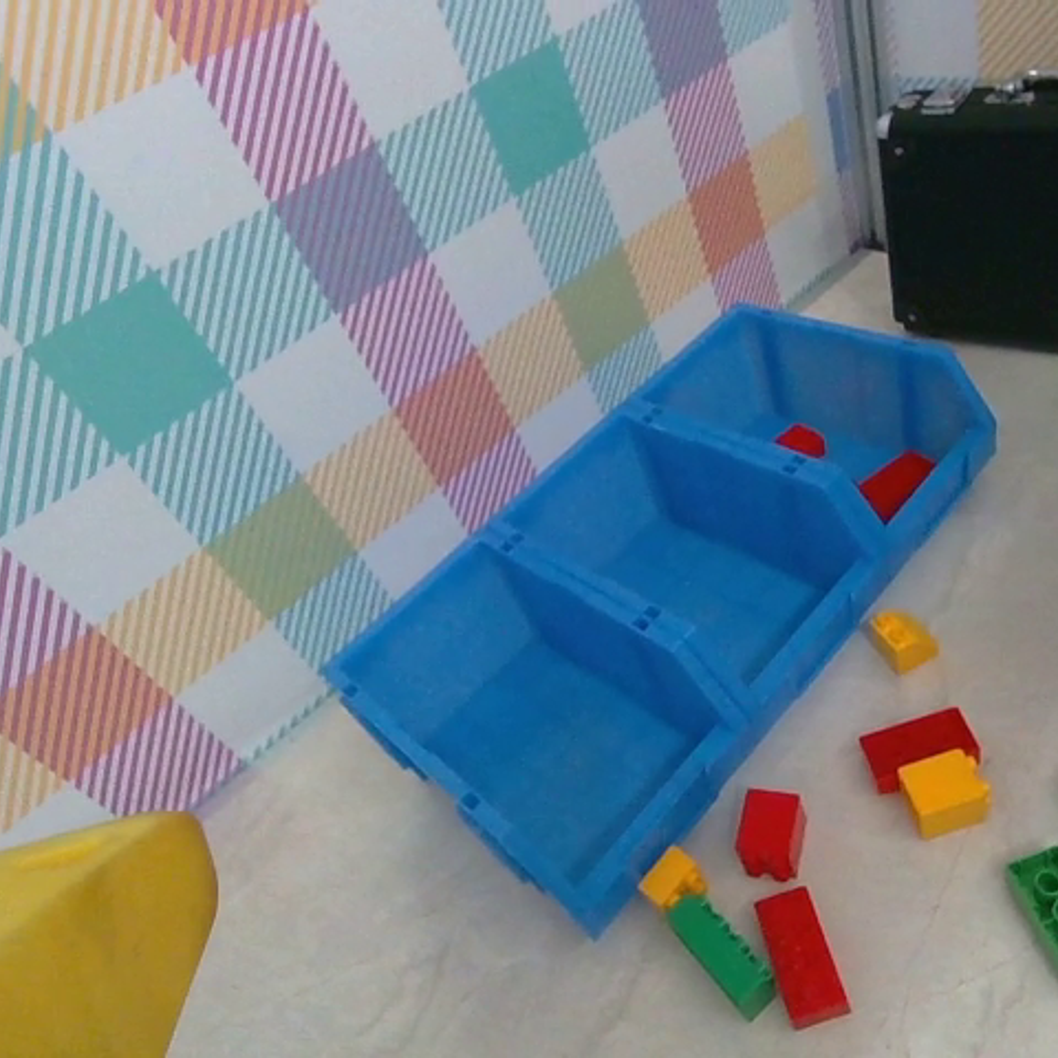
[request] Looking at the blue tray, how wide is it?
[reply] 0.252 metres
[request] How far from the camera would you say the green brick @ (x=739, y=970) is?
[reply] 0.450 metres
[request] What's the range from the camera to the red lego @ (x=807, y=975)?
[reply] 0.448 metres
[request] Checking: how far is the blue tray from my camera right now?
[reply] 0.632 metres
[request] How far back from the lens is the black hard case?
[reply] 0.642 metres
